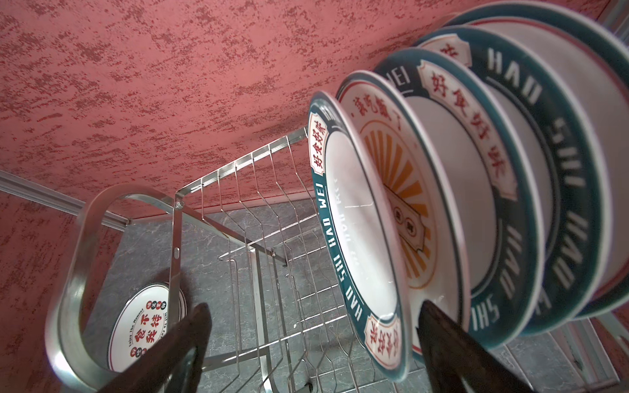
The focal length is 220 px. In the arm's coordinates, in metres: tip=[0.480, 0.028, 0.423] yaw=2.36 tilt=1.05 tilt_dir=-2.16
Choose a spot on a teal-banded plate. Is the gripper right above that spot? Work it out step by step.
Teal-banded plate: at (462, 115)
Spot straight below the gripper: (353, 329)
Offset right in the picture ≈ 0.079 m
Offset up in the picture ≈ 0.077 m
Picture right, in the arm's axes = (cos(yaw), sin(yaw)) = (cos(2.36), sin(2.36)) = (-0.710, 0.704)
Picture up, in the arm's axes = (-sin(yaw), cos(yaw)) = (-0.704, -0.710)
Move = offset right · picture right + offset up · picture up = 0.079 · (-0.710, 0.704) + 0.077 · (-0.704, -0.710) = (-0.110, 0.001) m
Target = tip + move = (0.480, 0.028) + (-0.110, 0.001) = (0.370, 0.029) m
Distance to move = √((-0.110)² + 0.001²) = 0.110 m
Lined up (within 0.02 m)? 0.110 ≥ 0.02, so no
